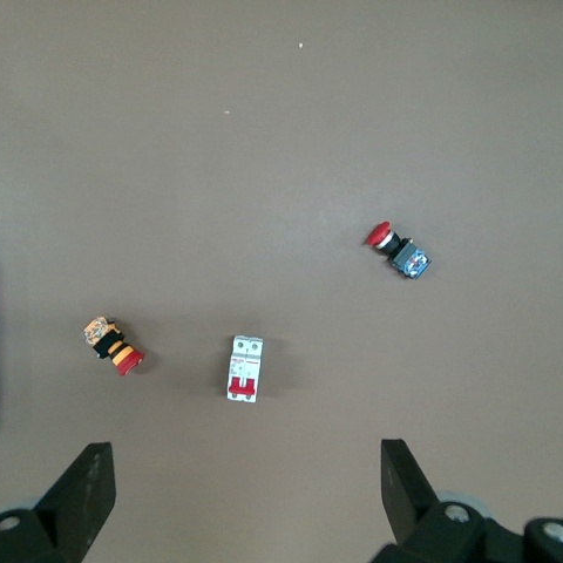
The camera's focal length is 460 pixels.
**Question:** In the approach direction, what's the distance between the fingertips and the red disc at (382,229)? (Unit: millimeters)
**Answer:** The red disc at (382,229) is 414 millimeters ahead.

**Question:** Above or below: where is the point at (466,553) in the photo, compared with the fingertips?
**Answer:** The point at (466,553) appears below the fingertips in the photo.

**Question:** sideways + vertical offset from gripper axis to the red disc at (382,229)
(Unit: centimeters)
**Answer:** Shift 14.7 centimeters to the right and 8.0 centimeters up.

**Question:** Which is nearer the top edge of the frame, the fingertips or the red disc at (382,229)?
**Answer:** The red disc at (382,229) is nearer the top of the frame than the fingertips.

